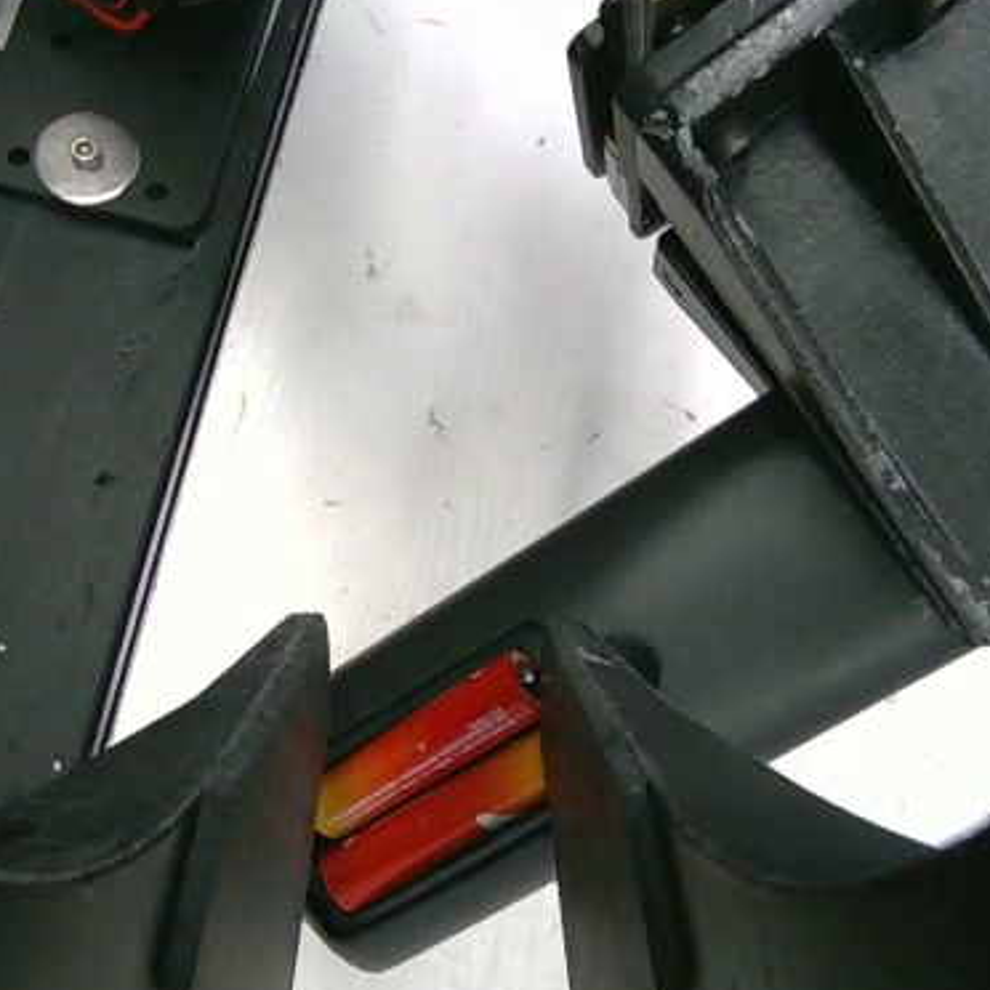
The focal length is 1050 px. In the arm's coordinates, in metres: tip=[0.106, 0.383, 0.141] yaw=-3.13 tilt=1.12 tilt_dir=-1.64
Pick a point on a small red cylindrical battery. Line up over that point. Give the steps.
Small red cylindrical battery: pixel (488, 706)
Where the gripper would land: (424, 651)
Gap right in the picture: about 0.008 m
Gap up in the picture: about -0.008 m
Picture right, in the arm's axes = (cos(yaw), sin(yaw)) = (cos(-3.13), sin(-3.13)) = (-1.000, -0.012)
Picture up, in the arm's axes = (-sin(yaw), cos(yaw)) = (0.012, -1.000)
Move = gap right * picture right + gap up * picture up = 0.008 * (-1.000, -0.012) + (-0.008) * (0.012, -1.000) = (-0.008, 0.008) m
Goal = tip + move = (0.106, 0.383) + (-0.008, 0.008) = (0.098, 0.391) m
Length of the move = sqrt((-0.008)^2 + 0.008^2) = 0.011 m
Lined up before the move (within 0.02 m)? 0.011 < 0.02, so yes
